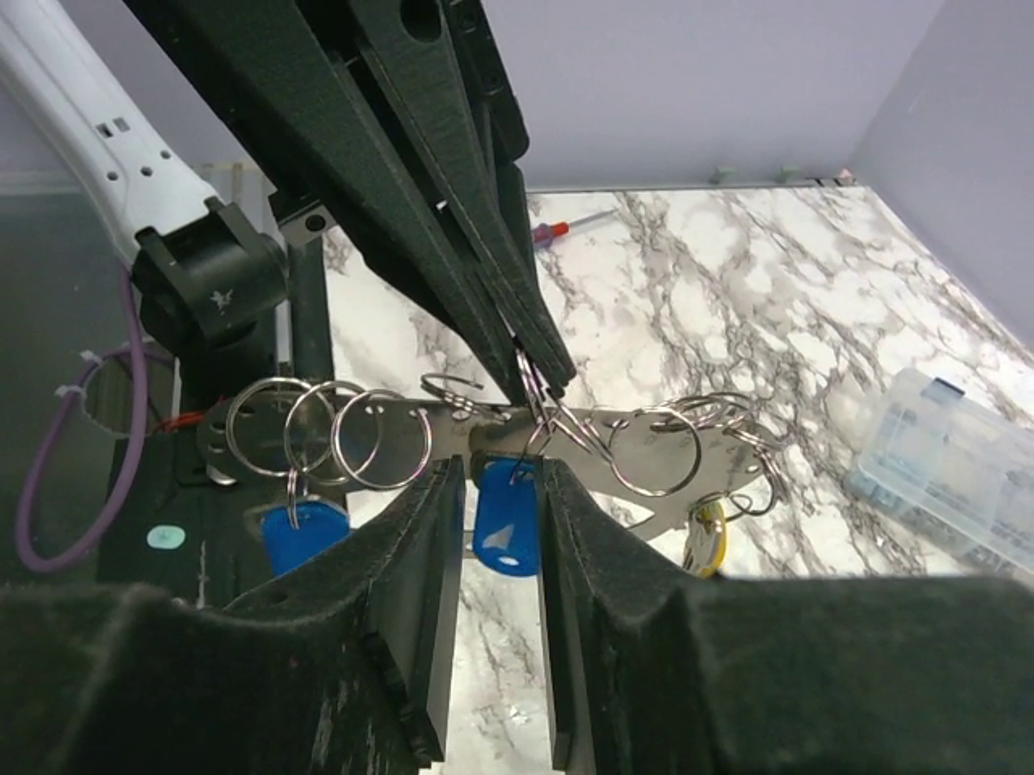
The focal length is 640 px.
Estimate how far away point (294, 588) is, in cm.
7.6
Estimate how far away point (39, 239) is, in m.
0.56
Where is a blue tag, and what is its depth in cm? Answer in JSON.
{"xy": [504, 548], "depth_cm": 14.9}
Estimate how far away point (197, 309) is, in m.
0.38
